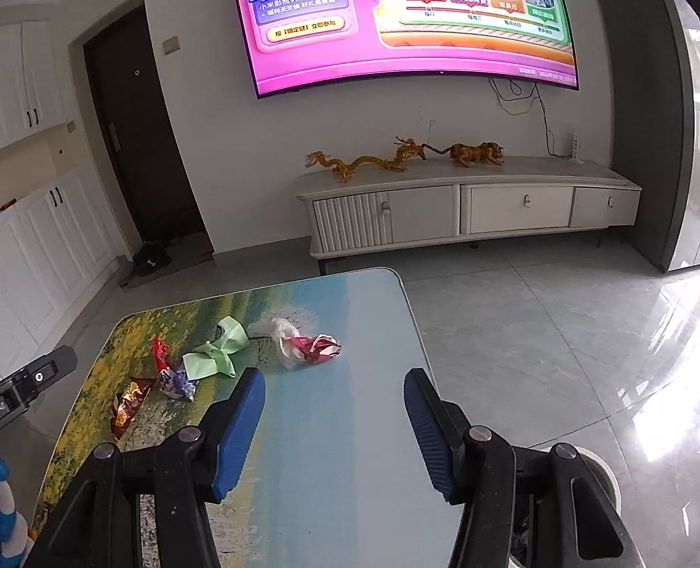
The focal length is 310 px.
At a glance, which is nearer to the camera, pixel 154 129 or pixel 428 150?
pixel 428 150

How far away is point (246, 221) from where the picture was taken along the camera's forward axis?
1497mm

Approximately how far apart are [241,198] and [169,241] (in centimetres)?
116.3

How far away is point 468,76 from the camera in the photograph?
1047 mm

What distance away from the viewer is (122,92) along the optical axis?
1.462 meters

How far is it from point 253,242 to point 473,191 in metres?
1.110

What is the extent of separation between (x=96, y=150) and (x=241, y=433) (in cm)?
259.2

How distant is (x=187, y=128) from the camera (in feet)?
3.916

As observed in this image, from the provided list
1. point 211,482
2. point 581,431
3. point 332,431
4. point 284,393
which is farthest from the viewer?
point 581,431

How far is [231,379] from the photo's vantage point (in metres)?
0.368

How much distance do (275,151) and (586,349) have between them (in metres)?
1.498

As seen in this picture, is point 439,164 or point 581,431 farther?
point 439,164

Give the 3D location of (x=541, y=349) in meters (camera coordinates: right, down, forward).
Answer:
(0.638, 0.210, 0.861)

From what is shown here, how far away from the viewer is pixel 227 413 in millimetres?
83

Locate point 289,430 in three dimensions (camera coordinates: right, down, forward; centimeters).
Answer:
(-6.4, 15.8, 30.0)

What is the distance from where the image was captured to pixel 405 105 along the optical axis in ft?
3.849

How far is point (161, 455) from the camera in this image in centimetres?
6.0

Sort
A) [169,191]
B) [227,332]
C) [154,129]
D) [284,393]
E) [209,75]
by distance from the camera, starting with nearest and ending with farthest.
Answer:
[284,393] → [227,332] → [209,75] → [154,129] → [169,191]

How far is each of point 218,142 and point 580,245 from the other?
190.8 centimetres

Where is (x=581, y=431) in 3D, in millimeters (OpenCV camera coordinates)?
(651, 395, 598)

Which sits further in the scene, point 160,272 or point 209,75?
point 160,272

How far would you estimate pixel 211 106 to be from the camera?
3.742 feet

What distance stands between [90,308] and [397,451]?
2251 mm
